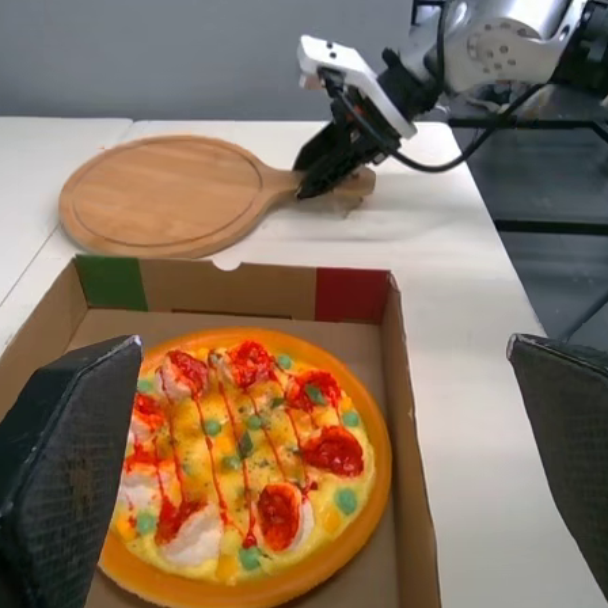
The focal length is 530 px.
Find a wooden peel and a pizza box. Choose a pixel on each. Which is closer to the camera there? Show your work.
Wooden peel: at (162, 196), depth: about 52.3 cm
Pizza box: at (346, 311), depth: about 38.6 cm
Depths: 38.6 < 52.3
Closer to the camera: pizza box
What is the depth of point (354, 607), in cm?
24.1
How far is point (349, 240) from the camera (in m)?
0.467
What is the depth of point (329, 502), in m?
0.260
